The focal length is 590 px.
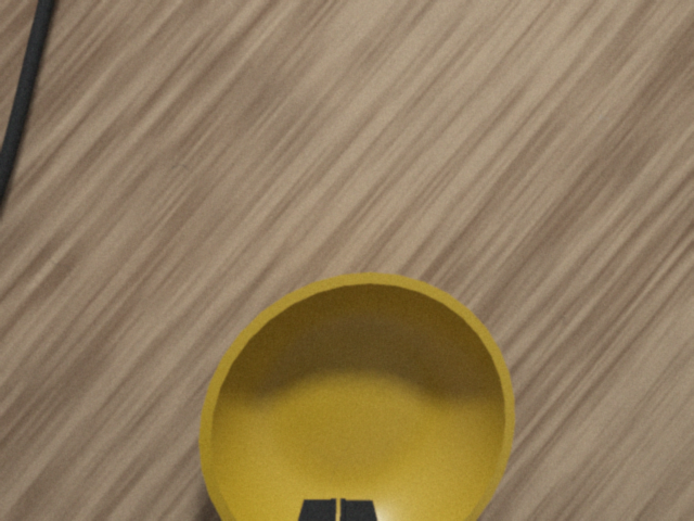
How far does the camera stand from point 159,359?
16.8cm

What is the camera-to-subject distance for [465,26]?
0.570 feet

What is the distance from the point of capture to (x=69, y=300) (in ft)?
0.53

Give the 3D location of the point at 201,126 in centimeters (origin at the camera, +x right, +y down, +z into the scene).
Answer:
(-4.1, -3.7, 16.3)

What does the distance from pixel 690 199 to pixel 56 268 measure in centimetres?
19.8

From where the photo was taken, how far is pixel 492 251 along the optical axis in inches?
7.23

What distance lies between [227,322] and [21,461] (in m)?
0.07

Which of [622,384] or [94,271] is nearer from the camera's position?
[94,271]

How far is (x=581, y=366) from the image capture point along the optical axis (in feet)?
0.64

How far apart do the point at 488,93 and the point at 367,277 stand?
7.0 centimetres

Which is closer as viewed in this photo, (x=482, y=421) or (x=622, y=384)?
(x=482, y=421)

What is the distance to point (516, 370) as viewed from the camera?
19.0 centimetres

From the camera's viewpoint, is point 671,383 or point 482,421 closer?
point 482,421

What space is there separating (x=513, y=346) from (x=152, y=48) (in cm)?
14.0

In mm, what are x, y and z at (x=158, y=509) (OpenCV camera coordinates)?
(-56, 74, 173)

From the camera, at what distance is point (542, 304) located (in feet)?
0.62

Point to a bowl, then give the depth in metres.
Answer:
(359, 405), 0.177 metres

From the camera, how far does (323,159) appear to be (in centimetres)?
17.0
